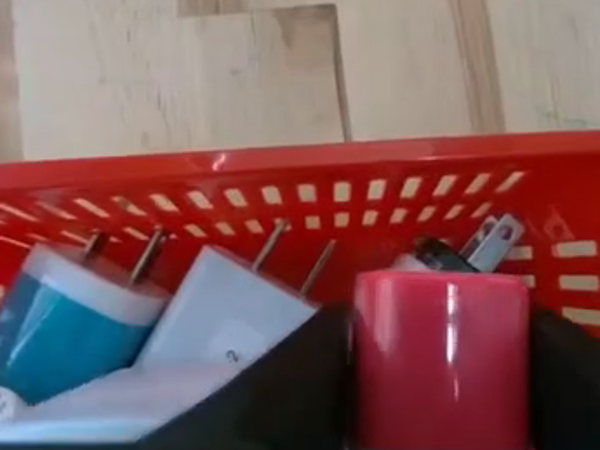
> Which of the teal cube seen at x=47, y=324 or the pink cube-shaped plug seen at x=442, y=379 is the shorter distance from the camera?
the pink cube-shaped plug
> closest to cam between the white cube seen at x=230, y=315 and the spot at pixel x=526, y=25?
the white cube seen at x=230, y=315
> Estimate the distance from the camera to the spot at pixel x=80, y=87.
0.160 m
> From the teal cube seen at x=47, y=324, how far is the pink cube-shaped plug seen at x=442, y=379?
0.080 m
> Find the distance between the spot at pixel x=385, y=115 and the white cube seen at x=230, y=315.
0.071 m
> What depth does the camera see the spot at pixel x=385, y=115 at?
0.154 m
